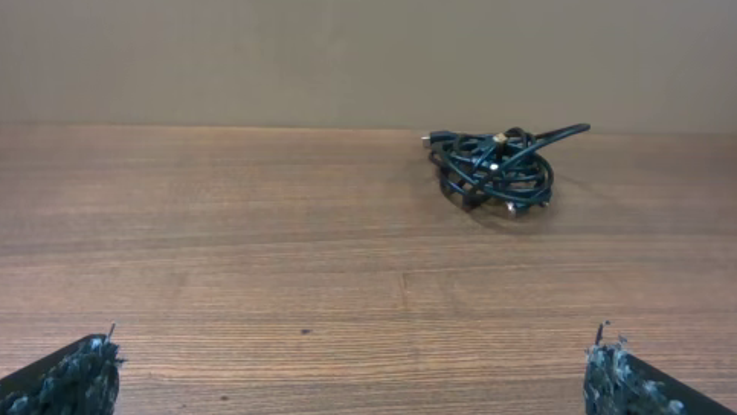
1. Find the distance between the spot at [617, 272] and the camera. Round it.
40 centimeters
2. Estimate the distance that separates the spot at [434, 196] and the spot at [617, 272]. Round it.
17 centimeters
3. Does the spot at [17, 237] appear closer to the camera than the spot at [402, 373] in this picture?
nope
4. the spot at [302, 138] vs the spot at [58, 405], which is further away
the spot at [302, 138]
